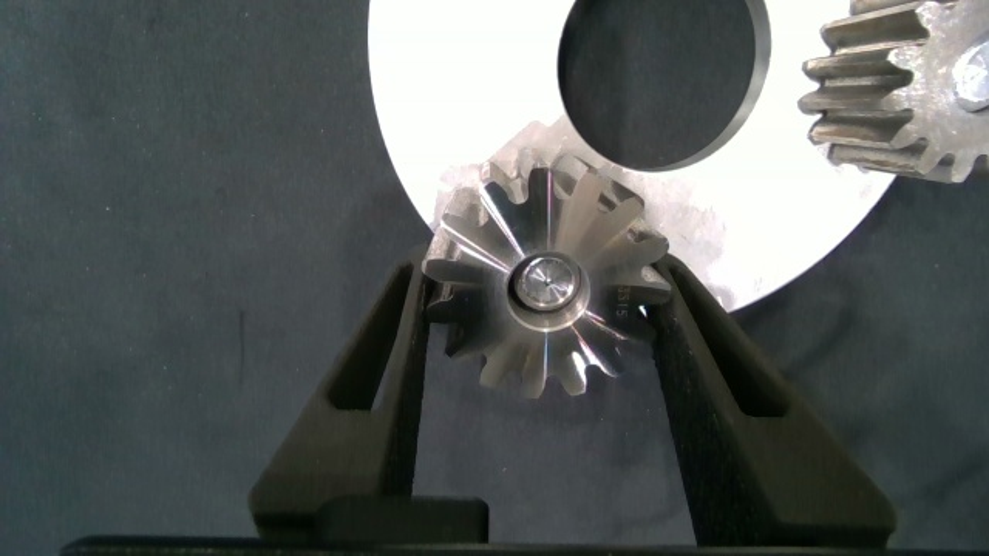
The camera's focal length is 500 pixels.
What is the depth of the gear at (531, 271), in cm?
10.6
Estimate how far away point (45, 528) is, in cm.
16.5
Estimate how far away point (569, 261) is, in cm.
10.2
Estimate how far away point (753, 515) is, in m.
0.068
